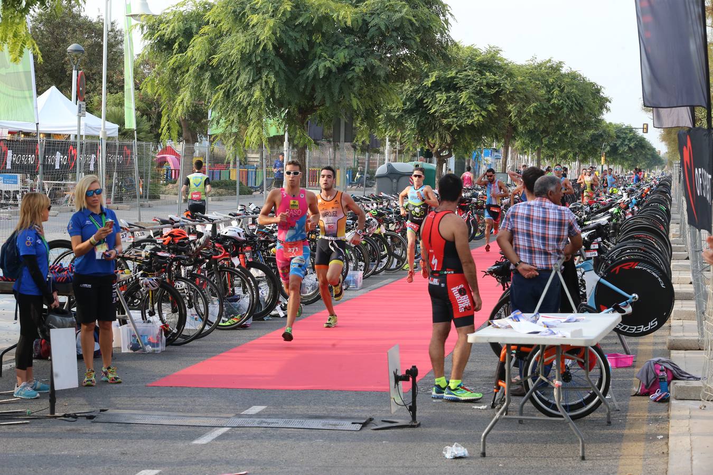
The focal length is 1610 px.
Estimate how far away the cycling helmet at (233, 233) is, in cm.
2063.6
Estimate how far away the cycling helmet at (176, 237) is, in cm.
1879.0
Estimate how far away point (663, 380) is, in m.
13.179
